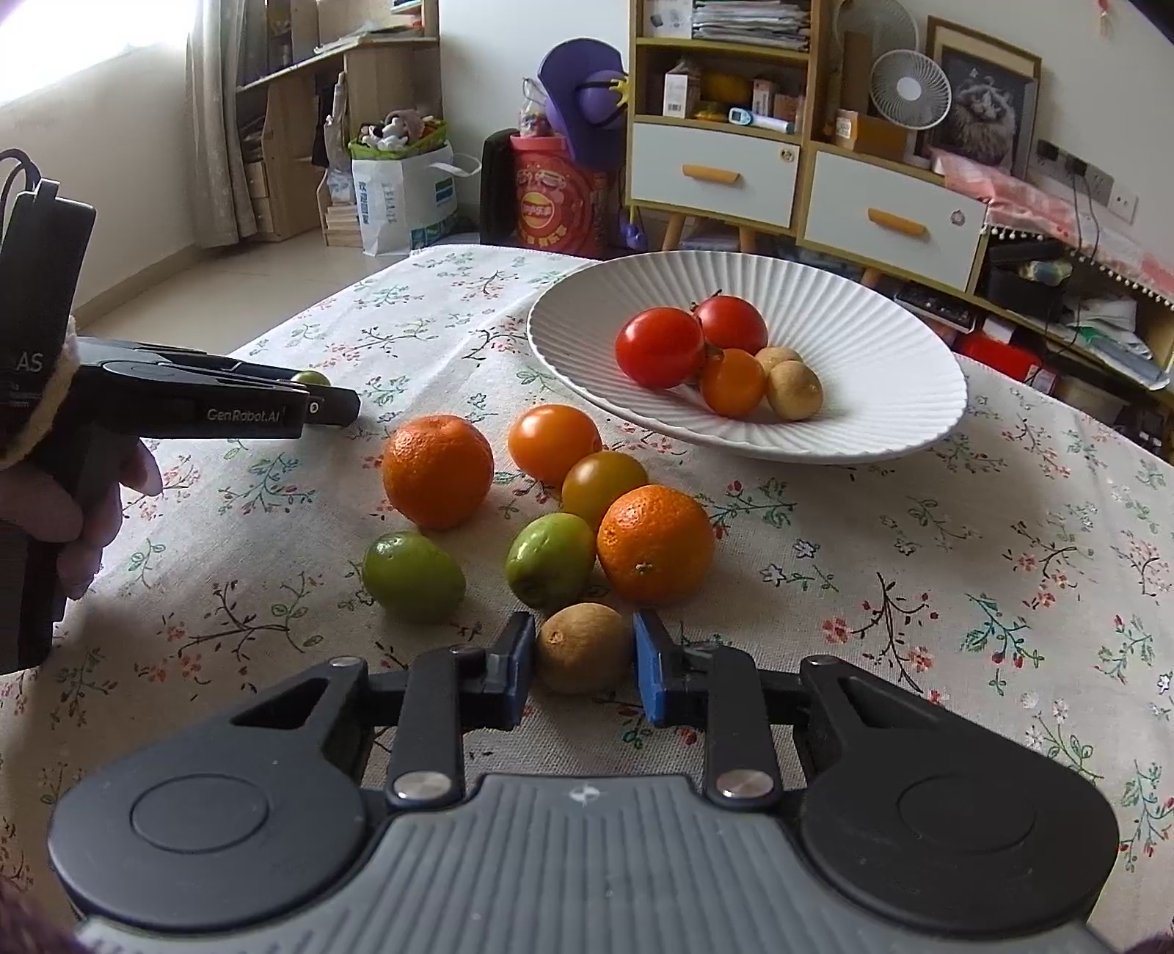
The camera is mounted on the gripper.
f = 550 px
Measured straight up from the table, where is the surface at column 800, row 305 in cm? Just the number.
3.0
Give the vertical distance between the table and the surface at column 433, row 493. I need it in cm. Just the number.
2.2
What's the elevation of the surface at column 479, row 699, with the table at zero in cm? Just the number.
5.7
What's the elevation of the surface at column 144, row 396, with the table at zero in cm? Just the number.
8.5
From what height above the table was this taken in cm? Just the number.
14.8
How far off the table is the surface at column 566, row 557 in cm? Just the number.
2.1
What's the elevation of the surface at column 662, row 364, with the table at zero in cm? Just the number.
3.6
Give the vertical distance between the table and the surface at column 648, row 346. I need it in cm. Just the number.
4.2
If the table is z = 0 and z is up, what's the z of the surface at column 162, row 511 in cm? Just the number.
0.0
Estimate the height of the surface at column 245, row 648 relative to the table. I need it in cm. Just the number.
0.0
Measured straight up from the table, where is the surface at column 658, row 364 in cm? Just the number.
3.6
